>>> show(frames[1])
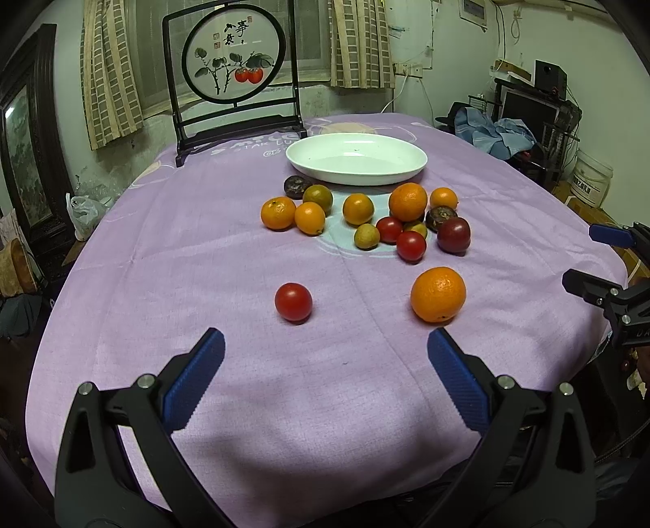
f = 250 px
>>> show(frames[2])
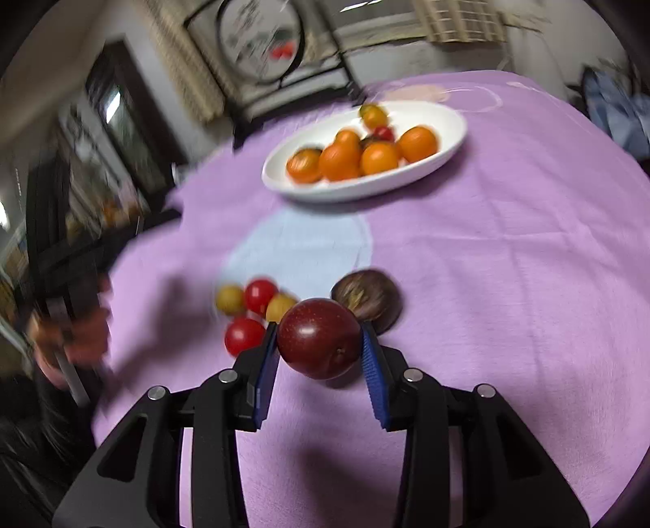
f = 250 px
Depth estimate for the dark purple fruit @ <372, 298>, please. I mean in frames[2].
5.2 in
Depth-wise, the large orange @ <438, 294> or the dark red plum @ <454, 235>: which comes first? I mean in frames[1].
the large orange
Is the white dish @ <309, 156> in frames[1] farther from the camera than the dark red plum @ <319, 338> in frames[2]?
yes
